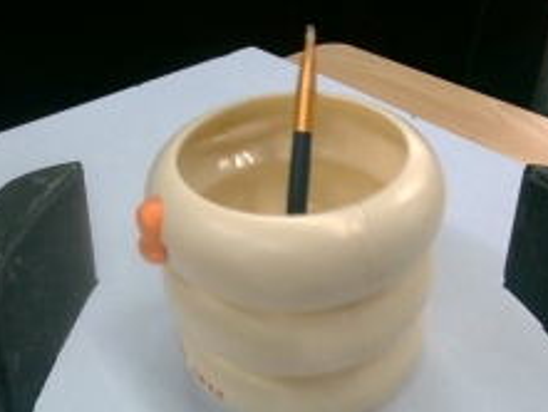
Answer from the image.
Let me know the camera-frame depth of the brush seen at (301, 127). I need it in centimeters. Roughly 19.8 centimeters from the viewpoint.
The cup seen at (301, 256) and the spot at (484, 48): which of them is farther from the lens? The spot at (484, 48), by depth.
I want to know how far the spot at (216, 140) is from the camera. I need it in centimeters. Around 20.8 centimeters.
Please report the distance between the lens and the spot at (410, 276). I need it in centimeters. That's 17.6 centimeters.
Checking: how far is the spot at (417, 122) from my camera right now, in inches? I'd say 15.2 inches.
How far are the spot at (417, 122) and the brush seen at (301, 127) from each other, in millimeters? Straight line: 211 millimeters.
